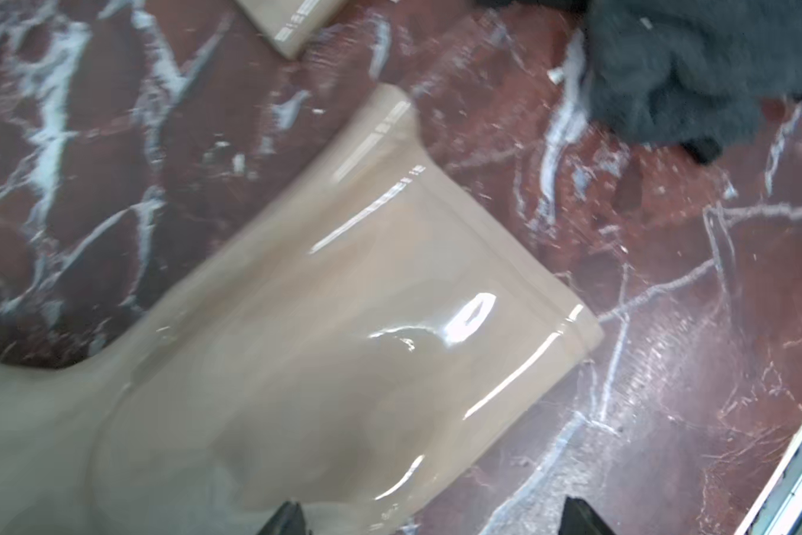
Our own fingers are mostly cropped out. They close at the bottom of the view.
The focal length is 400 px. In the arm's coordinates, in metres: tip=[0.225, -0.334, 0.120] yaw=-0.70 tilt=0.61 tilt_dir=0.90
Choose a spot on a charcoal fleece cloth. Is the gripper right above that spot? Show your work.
Charcoal fleece cloth: at (723, 22)
Going straight down, the gripper lands at: (434, 439)
Error right in the image ~ 0.111 m
Error up in the image ~ 0.154 m
Image right, in the arm's axes = (cos(yaw), sin(yaw)) = (cos(-0.70), sin(-0.70)) = (0.765, -0.644)
Image up, in the arm's axes = (-sin(yaw), cos(yaw)) = (0.644, 0.765)
Move = error right * image right + error up * image up = 0.111 * (0.765, -0.644) + 0.154 * (0.644, 0.765) = (0.184, 0.046) m
Goal = tip + move = (0.225, -0.334) + (0.184, 0.046) = (0.409, -0.288) m
Length of the move = sqrt(0.184**2 + 0.046**2) = 0.190 m
Lined up (within 0.02 m)? 0.190 >= 0.02, so no
